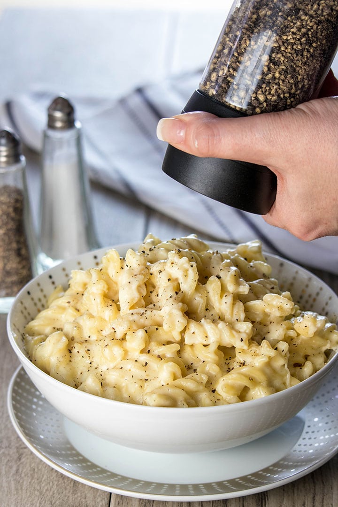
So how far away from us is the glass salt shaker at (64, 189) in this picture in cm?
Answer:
75.5 centimetres
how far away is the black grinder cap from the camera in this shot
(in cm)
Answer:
53.1 centimetres
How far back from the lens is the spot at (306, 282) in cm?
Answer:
62.3 centimetres
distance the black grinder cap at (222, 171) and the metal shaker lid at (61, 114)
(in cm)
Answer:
22.9 centimetres
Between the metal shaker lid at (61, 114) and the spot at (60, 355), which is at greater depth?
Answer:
the metal shaker lid at (61, 114)
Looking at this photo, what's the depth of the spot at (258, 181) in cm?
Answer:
53.8 centimetres
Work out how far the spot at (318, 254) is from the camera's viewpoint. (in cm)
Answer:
74.3 centimetres
